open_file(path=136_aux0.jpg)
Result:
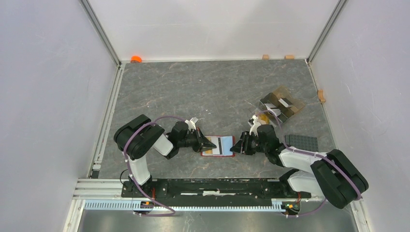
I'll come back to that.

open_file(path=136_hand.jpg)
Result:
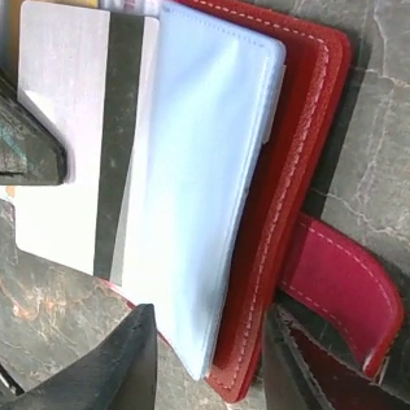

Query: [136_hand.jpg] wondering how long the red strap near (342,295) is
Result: I'd guess 3.4 centimeters.
